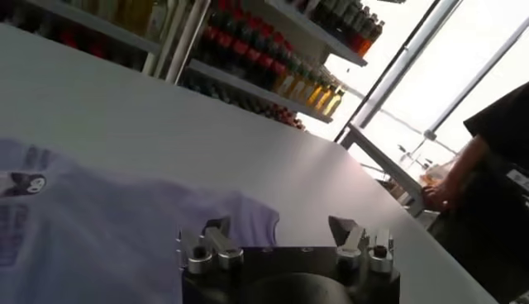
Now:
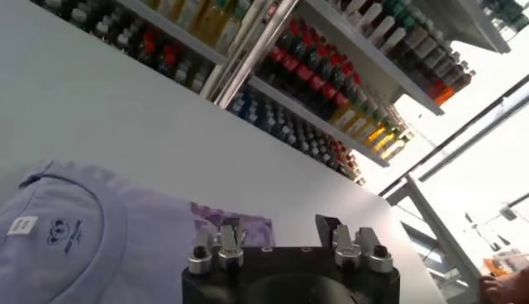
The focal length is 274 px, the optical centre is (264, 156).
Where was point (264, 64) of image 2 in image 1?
[200, 45]
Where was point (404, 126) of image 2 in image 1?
[338, 82]
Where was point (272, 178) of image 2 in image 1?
[246, 140]
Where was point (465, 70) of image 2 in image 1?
[376, 22]
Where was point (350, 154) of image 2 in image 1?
[297, 117]
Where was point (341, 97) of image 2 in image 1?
[278, 64]
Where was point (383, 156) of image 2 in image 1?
[325, 112]
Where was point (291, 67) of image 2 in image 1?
[226, 43]
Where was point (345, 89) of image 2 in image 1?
[281, 57]
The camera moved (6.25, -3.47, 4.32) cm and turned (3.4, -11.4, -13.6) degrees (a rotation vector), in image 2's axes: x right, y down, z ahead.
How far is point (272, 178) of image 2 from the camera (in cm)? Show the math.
Same point in image 1: (246, 140)
Lens distortion: small
Without the rotation = (246, 140) rotated by (-3.4, 11.4, 13.6) degrees = (303, 159)
Disparity in x = 303 - 272 = 31 px
Pixels from centre = 303 - 264 = 39 px
Depth = (focal length * move right - pixels from centre * move ahead) / disparity = (274 * 6.25 - 39 * 4.32) / 31 = (1712.5 - 168.48) / 31 = 1544.02 / 31 = 49.8 cm
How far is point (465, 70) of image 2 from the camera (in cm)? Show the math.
Same point in image 1: (376, 22)
Lens distortion: small
Without the rotation = (376, 22) rotated by (-3.4, 11.4, 13.6) degrees = (473, 66)
Disparity in x = 473 - 465 = 8 px, too small to triangulate
Depth by eye: about 118.3 cm
